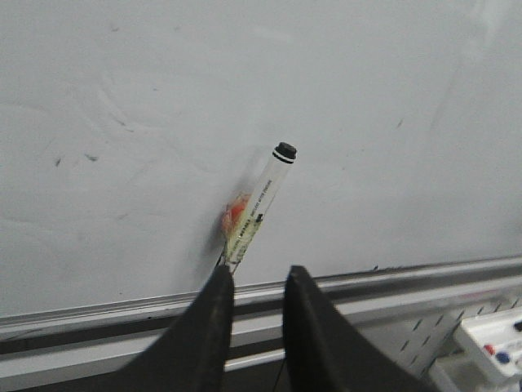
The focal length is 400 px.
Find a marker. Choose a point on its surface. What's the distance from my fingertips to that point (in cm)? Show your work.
Where the fingertips would meet: at (260, 294), depth ≈ 11.6 cm
Marker: at (283, 154), depth ≈ 25.6 cm
Forward = object depth - fingertip depth = 25.6 - 11.6 = 14.0 cm
Right of the fingertips ≈ 1.4 cm
Down from the fingertips ≈ -4.9 cm
Distance = sqrt(forward^2 + right^2 + down^2) = sqrt(14.0^2 + 1.4^2 + (-4.9)^2) = 14.9 cm
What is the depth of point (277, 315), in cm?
38.9
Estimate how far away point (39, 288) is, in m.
0.262
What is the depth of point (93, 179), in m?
0.236
